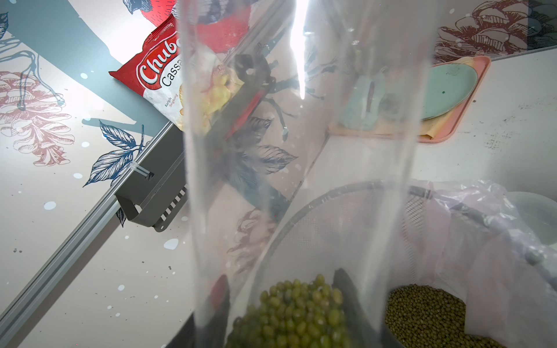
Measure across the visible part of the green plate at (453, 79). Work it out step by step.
Actual span ≈ 10.1 cm
Opposite edges: (427, 89), (468, 96)
Span in pixels = √((468 - 427)² + (96 - 89)²) = 42 px
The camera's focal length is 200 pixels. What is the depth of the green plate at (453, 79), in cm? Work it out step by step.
Depth = focal length · actual span / span in pixels = 200 · 10.1 / 42 = 48.1 cm
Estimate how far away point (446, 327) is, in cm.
27.0
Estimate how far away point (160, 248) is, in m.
0.514
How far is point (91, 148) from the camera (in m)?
0.419
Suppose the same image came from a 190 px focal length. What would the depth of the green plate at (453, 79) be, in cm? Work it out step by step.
Depth = focal length · actual span / span in pixels = 190 · 10.1 / 42 = 45.7 cm
